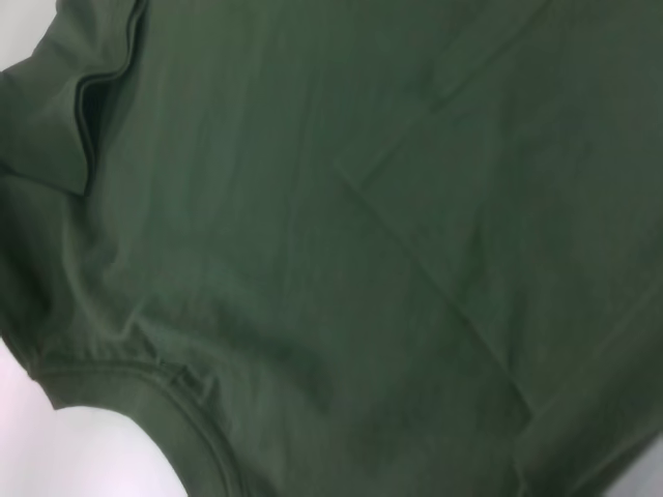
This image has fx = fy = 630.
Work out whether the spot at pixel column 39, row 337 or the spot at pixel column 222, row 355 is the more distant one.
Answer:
The spot at pixel column 39, row 337
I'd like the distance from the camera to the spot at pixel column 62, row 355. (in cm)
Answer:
38.0 centimeters
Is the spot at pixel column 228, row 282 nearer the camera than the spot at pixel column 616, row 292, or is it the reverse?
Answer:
The spot at pixel column 616, row 292
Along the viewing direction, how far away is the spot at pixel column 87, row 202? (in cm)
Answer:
39.8 centimeters
